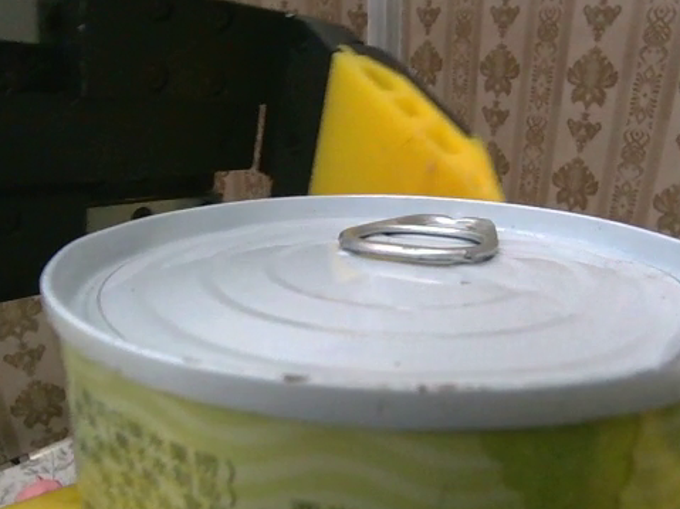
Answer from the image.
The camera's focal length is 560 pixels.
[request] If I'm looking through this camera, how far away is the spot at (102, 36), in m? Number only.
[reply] 0.116
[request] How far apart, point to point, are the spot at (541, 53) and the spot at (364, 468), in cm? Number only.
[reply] 79.1
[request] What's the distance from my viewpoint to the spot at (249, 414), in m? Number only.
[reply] 0.041
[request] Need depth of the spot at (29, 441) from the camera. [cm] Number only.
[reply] 76.7
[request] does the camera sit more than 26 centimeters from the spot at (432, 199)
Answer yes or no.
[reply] No.
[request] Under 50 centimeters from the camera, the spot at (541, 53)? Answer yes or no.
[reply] No.
